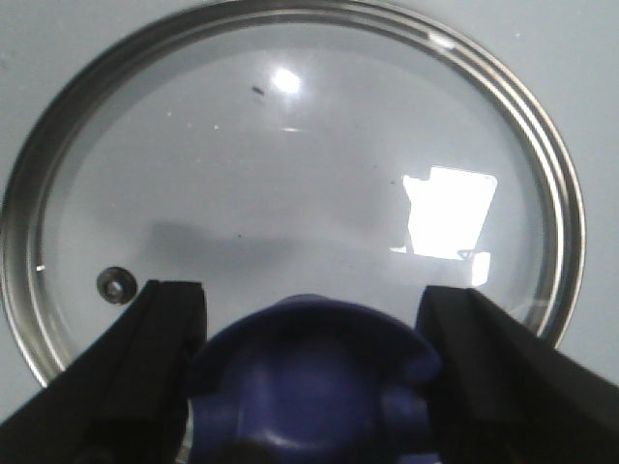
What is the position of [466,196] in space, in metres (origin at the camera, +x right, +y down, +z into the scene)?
(0.049, -0.004, 0.148)

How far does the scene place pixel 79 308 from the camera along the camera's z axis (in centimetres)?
15.3

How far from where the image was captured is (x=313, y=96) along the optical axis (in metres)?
0.13

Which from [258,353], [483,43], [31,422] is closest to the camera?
[31,422]

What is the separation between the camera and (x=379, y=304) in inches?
6.31

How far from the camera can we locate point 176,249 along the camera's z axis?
0.15 m

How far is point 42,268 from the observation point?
146mm

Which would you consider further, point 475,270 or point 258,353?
point 475,270

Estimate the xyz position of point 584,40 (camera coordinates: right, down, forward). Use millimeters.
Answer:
(77, -48, 133)

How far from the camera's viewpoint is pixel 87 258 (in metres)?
0.15

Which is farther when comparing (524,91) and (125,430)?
(524,91)

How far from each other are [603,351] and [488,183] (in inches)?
3.33

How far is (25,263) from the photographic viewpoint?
0.14 meters

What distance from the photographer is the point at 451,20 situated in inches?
5.06

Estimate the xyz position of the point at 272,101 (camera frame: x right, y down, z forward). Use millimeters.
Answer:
(-11, -31, 133)

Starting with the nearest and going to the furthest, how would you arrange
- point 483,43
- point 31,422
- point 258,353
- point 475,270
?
1. point 31,422
2. point 258,353
3. point 483,43
4. point 475,270

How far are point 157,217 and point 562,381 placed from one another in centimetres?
11.2

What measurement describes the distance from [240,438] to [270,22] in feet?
0.33

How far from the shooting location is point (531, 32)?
0.13 meters

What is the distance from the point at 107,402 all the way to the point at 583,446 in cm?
7.0

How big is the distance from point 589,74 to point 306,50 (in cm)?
8.2

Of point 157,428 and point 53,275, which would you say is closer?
point 157,428

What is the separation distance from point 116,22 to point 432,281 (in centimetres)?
12.1
